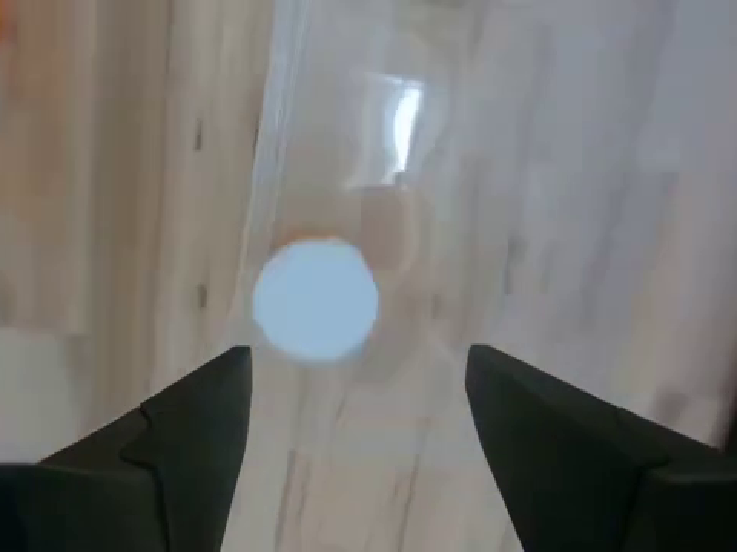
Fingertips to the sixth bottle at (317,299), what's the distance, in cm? 7.3 centimeters
